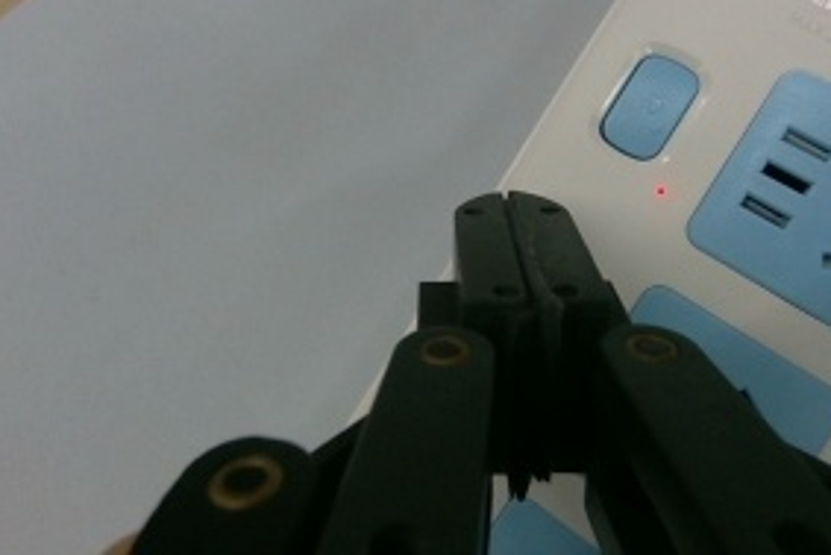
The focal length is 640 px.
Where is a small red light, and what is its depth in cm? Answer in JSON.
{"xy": [662, 192], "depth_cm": 10.7}
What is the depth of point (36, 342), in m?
0.172
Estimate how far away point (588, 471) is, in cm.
7.9
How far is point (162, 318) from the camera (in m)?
0.163
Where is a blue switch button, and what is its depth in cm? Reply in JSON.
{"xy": [650, 104], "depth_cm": 11.0}
